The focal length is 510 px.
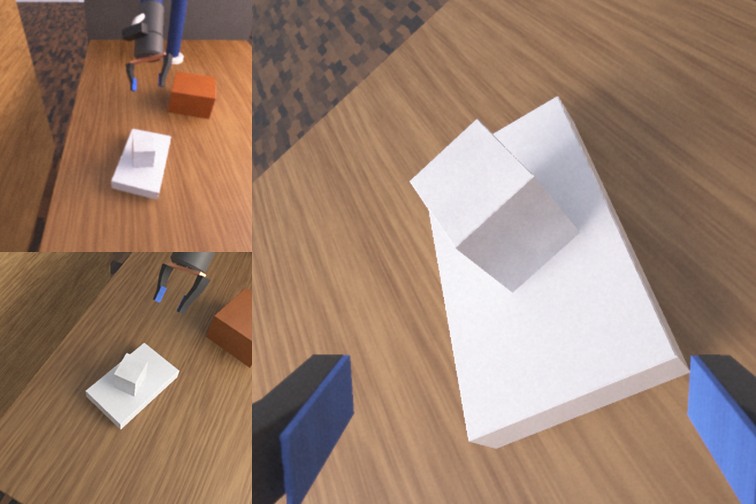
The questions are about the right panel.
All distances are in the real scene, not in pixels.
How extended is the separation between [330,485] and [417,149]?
0.23 m

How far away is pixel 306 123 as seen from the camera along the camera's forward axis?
209.8 cm

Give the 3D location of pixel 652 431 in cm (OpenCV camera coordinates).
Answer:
(6.5, 7.8, 22.6)

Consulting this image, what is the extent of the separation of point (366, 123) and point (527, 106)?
16.5 centimetres

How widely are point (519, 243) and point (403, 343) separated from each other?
0.398ft

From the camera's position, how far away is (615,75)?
1.070 feet

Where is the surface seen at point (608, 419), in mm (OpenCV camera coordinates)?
(48, 77, 238)

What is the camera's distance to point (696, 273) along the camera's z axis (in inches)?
9.68

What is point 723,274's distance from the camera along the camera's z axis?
0.786 ft

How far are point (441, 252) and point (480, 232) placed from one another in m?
0.08

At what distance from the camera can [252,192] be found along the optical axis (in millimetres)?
487

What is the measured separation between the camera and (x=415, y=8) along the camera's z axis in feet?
6.84

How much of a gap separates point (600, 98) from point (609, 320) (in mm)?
161

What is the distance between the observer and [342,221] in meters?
0.40

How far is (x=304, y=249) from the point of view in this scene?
1.335 feet

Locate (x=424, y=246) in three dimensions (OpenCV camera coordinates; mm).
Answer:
(-53, -4, 343)

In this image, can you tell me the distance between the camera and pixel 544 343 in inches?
9.38
